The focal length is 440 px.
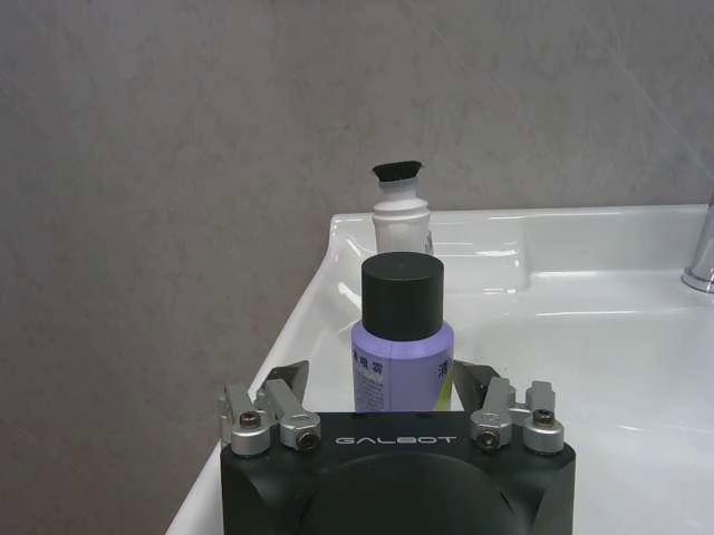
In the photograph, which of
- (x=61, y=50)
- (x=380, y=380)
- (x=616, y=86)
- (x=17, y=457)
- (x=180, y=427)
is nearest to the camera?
(x=380, y=380)

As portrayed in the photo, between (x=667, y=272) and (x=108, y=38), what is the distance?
660 mm

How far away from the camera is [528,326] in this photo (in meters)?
0.40

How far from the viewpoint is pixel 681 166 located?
46.7 centimetres

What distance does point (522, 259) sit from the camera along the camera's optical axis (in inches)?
18.55

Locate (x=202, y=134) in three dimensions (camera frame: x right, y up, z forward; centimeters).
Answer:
(-18.1, 16.1, 50.5)

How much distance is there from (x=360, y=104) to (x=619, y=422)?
0.40m

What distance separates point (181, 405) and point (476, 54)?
1.982 ft

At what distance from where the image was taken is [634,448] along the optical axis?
362 mm

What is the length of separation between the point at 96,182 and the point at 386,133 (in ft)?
1.19

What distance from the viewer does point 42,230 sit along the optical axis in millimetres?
570

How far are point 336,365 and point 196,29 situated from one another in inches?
15.72

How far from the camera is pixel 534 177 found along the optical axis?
48.5cm

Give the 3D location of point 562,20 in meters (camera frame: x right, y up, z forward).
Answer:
(0.201, 0.251, 0.430)

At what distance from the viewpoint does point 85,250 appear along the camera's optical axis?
574mm

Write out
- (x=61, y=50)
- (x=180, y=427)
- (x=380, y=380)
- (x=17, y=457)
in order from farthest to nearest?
(x=17, y=457) > (x=180, y=427) > (x=61, y=50) > (x=380, y=380)

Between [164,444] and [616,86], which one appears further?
[164,444]

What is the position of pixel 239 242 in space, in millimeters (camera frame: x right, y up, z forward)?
(-149, 39, 546)

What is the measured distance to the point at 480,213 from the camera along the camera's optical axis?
0.49m

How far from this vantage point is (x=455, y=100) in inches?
18.31

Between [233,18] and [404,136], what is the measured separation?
8.60 inches

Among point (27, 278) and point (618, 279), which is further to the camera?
point (27, 278)
